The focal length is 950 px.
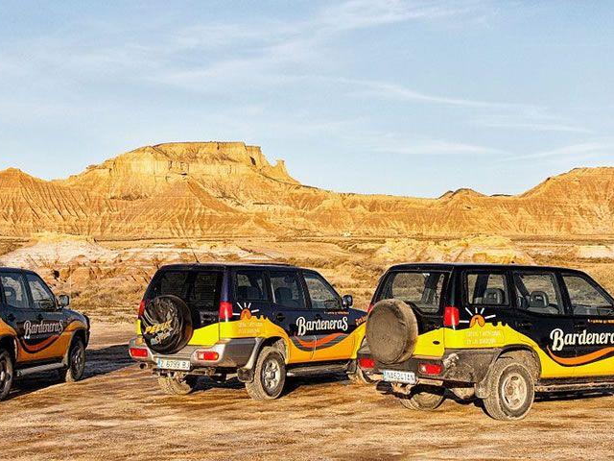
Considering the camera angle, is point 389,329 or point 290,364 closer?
point 389,329

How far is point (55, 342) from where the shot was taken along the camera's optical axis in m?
14.7

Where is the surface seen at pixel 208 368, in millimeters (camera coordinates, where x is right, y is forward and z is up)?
(-1313, 12648, -1839)

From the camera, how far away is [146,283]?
45.5 meters

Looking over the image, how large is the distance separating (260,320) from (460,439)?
12.4 ft

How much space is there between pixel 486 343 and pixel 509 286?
871 millimetres

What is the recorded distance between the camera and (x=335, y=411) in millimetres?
12346

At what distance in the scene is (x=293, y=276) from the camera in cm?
1405

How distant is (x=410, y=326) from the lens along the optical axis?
1095 centimetres

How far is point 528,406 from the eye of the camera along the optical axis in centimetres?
1138

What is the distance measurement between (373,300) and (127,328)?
1589 cm

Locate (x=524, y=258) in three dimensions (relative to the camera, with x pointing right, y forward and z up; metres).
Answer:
(14.87, 65.25, -1.94)

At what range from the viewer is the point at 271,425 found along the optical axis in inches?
441

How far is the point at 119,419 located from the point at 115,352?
8.56 meters

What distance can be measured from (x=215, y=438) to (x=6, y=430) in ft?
8.36

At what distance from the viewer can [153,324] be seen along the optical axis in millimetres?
12836

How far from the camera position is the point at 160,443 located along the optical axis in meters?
10.1

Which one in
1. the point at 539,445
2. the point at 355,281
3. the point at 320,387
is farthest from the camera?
the point at 355,281

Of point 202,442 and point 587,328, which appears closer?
point 202,442

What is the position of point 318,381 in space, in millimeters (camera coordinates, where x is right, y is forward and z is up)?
(178, 15382, -2449)

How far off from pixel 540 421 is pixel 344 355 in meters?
3.90

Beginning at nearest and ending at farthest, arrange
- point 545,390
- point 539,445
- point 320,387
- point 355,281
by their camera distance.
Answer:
point 539,445 < point 545,390 < point 320,387 < point 355,281
